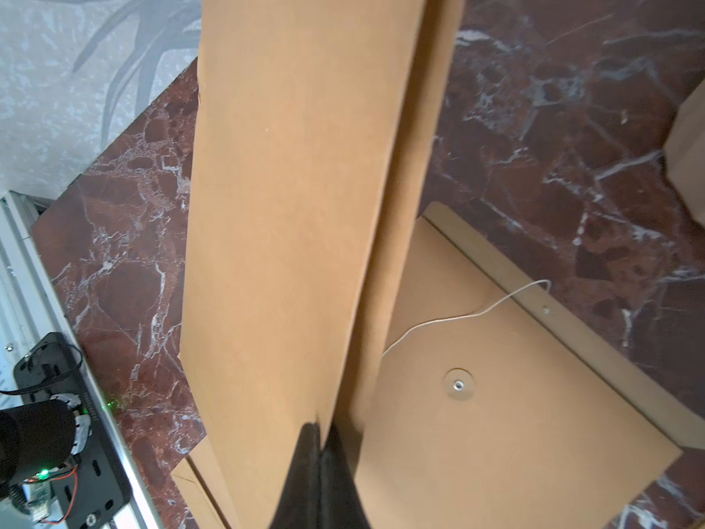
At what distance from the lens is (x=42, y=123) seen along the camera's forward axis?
33.8cm

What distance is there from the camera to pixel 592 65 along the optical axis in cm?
30.2

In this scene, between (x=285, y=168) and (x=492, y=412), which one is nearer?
(x=285, y=168)

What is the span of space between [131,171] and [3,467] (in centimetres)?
29.6

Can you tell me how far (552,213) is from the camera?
28.1cm

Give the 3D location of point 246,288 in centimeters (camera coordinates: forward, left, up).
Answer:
(13.6, 5.1, -1.1)

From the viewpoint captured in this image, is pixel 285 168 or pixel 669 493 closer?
pixel 285 168

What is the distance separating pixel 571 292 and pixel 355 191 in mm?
264

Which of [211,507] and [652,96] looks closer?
[211,507]

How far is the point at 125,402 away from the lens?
0.289 meters

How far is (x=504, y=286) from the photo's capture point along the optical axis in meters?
0.271

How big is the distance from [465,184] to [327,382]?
0.836 ft

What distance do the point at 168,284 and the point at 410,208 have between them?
12.67 inches

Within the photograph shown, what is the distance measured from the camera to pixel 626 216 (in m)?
0.275

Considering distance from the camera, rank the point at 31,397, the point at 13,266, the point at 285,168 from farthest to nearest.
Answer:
the point at 13,266 > the point at 31,397 > the point at 285,168

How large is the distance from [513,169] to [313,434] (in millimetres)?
288

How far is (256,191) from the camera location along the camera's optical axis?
121 millimetres

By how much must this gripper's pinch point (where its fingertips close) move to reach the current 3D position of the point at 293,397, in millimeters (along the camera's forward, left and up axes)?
(10, 10, 7)

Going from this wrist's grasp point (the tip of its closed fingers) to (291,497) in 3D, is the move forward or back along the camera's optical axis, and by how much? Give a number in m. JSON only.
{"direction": "back", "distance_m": 0.031}

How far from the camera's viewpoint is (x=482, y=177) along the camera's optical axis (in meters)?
0.293

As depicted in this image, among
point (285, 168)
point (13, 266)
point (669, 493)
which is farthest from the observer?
point (13, 266)

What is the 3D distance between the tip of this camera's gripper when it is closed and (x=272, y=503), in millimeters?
54

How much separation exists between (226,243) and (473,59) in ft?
1.009

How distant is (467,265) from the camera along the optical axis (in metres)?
0.277

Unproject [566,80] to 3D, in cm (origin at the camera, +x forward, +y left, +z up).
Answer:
(30.2, -19.5, 15.8)

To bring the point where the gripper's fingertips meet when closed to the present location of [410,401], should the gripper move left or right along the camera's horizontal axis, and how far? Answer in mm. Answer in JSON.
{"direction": "right", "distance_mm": 59}

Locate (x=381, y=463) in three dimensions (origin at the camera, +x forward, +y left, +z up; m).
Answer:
(0.255, -0.023, -0.157)
